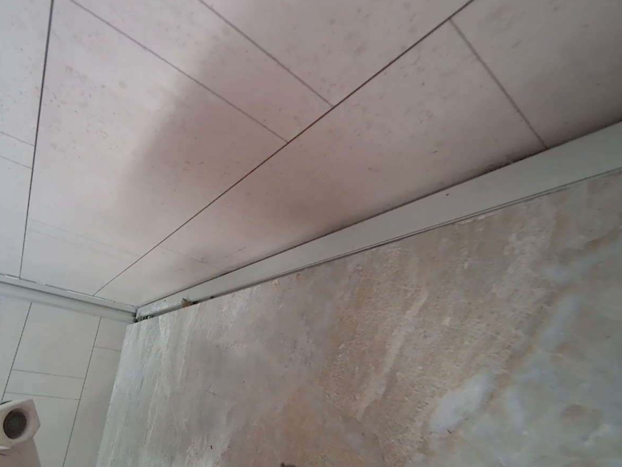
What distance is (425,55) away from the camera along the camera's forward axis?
154 millimetres

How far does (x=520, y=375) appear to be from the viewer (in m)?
0.154

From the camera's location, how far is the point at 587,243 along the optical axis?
0.154 metres

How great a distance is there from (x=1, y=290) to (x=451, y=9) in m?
0.772

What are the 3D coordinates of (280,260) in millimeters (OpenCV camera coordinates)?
(-30, 25, 329)

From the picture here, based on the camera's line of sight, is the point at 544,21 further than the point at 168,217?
No

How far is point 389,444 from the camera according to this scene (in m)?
0.185

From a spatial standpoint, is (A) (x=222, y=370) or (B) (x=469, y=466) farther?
(A) (x=222, y=370)

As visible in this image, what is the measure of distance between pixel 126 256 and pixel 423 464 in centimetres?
38.9

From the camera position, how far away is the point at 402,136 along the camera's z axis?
193mm

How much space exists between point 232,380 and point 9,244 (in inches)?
14.26

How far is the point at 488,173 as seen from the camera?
0.203m

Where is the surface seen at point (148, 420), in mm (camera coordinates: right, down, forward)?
(-229, 244, 461)

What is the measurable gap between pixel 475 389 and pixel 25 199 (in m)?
0.384

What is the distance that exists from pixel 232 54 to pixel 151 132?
8.1 cm

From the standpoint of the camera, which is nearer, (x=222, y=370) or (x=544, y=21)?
(x=544, y=21)

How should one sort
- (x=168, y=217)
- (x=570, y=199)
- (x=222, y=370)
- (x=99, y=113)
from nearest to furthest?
(x=570, y=199) → (x=99, y=113) → (x=168, y=217) → (x=222, y=370)

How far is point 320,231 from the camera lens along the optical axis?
0.296 m

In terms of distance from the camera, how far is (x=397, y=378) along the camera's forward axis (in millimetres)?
196

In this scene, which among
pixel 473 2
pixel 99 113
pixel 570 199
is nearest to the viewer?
pixel 473 2

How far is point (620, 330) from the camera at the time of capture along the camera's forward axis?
5.36 inches

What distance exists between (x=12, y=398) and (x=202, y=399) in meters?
0.466

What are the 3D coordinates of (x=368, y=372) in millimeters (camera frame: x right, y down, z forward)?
(34, 79, 212)
